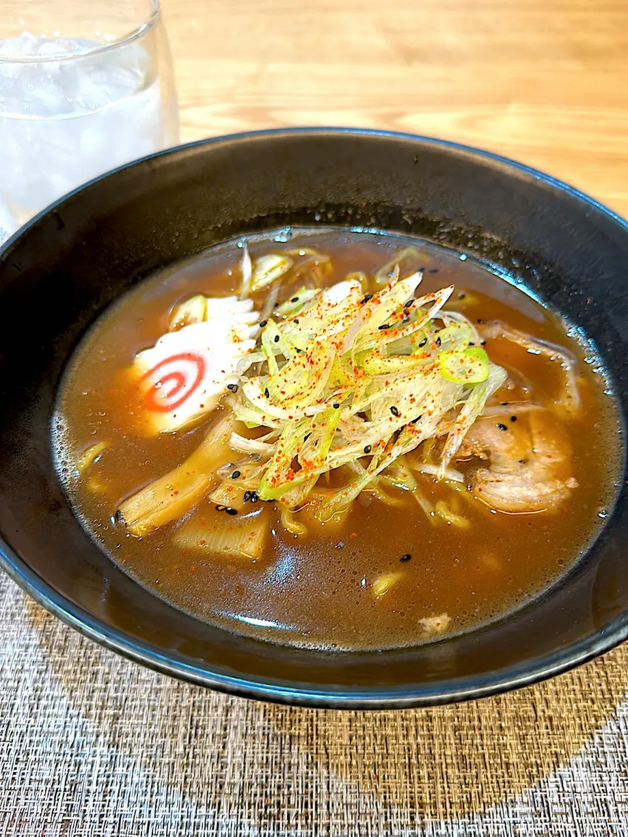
Q1. is pixel (x=304, y=246) more distant from the lens than the shredded green onion at (x=359, y=385)
A. No
B. Yes
A1. B

Q2. Find the distance between pixel (x=470, y=520) and the camera.
A. 16 cm
B. 27 cm
A2. B

Q3. Which is farther from the spot the photo was taken from, pixel (x=473, y=526) or pixel (x=68, y=112)?
A. pixel (x=68, y=112)
B. pixel (x=473, y=526)
A3. A

Q4. How far are pixel (x=304, y=246) and the shredded green onion at (x=359, y=385) from each other?
A. 9 cm
B. 5 cm
A4. A

Q5. How far from pixel (x=68, y=112) is pixel (x=470, y=520)?
A. 19 cm
B. 42 cm
A5. A

